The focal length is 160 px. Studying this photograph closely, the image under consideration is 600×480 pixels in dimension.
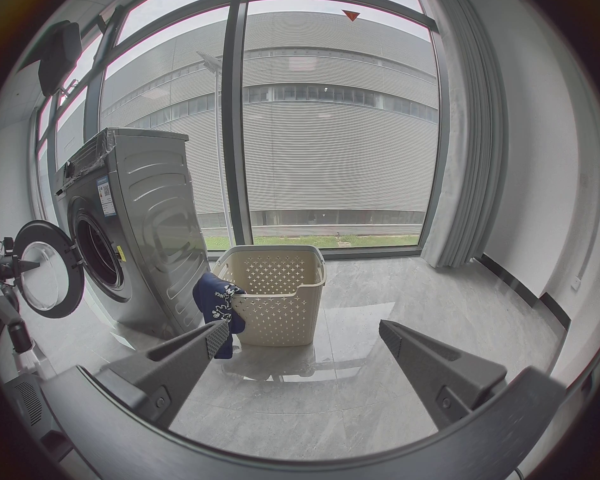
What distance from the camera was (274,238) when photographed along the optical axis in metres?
1.21

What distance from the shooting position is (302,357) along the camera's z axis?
0.57 meters

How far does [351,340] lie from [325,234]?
2.475 ft

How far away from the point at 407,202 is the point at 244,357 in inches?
56.18

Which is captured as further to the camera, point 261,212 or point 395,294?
point 261,212

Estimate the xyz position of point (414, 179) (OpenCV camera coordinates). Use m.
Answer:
(0.861, -0.458, 1.042)

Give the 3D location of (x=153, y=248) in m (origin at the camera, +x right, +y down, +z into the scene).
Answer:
(-0.483, 0.028, 0.427)

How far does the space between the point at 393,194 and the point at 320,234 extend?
62.7cm

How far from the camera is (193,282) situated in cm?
65.5

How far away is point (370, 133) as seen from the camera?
904 millimetres

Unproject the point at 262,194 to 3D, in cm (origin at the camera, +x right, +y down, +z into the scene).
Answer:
(-25.1, -30.3, 106.2)

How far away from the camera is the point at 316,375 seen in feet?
1.63

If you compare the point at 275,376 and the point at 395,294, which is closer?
the point at 275,376

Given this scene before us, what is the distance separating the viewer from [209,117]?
781 mm

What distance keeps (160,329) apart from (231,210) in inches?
29.05

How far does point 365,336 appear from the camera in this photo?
639 millimetres

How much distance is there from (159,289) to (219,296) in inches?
10.04

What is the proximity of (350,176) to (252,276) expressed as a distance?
0.87m

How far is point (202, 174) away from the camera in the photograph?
37.25 inches

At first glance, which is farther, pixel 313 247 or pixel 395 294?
pixel 395 294

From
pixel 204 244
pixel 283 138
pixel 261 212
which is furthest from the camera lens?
pixel 261 212

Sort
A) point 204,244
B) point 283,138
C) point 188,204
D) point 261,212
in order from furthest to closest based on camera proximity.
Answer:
1. point 261,212
2. point 283,138
3. point 204,244
4. point 188,204

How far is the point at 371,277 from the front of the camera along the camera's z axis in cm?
101.7
